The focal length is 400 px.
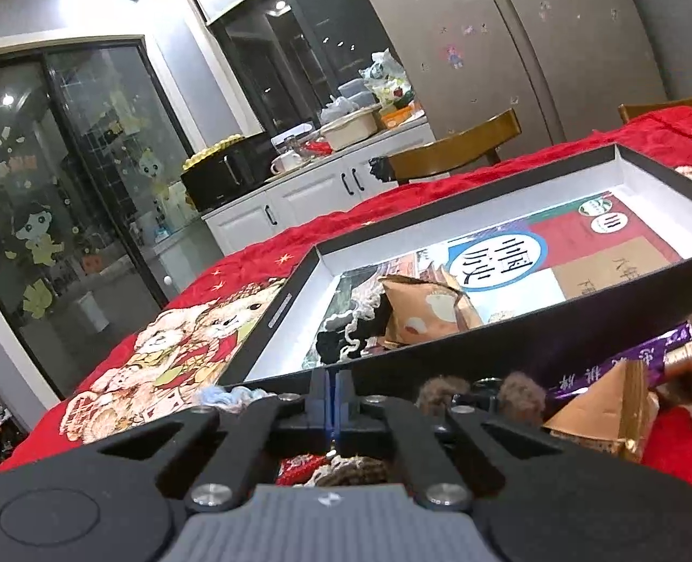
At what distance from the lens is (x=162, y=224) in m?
2.139

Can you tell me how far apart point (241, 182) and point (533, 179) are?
190.6 centimetres

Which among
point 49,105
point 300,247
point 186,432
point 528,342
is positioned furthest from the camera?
point 49,105

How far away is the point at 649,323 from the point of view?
0.142 meters

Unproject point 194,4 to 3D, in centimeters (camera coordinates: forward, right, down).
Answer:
(198.1, -94.4, -176.3)

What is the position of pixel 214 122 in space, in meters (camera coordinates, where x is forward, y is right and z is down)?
(2.326, -0.826, -1.009)

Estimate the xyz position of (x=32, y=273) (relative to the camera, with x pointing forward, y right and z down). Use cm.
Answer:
(131.3, -131.0, -3.0)

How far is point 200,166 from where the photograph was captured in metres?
2.058

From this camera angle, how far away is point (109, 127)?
6.042 feet

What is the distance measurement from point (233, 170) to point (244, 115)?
1.654 feet

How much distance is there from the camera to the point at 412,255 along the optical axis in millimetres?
362

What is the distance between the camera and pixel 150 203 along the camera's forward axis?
6.732 feet

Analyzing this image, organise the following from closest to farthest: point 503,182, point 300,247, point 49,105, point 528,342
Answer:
point 528,342
point 503,182
point 300,247
point 49,105

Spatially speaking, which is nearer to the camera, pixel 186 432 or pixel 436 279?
pixel 186 432

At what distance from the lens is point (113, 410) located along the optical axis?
0.360 meters

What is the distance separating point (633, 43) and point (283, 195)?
5.689 feet

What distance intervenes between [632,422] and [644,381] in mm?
13

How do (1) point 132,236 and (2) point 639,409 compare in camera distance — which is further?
(1) point 132,236

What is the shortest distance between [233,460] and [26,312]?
5.690 ft

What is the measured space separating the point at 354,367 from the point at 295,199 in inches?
73.55

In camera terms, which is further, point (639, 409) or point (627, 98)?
point (627, 98)

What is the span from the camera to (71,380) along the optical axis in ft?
4.515

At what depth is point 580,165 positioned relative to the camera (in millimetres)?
308
